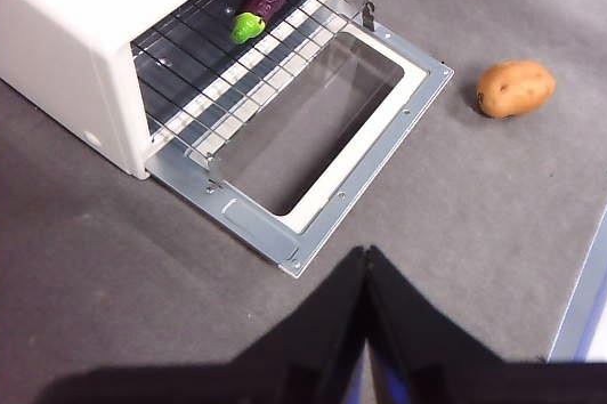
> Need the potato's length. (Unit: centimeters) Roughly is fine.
I'd put the potato at 9 centimeters.
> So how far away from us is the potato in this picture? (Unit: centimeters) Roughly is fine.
Maybe 57 centimeters.
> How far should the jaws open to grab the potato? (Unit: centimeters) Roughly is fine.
6 centimeters wide.
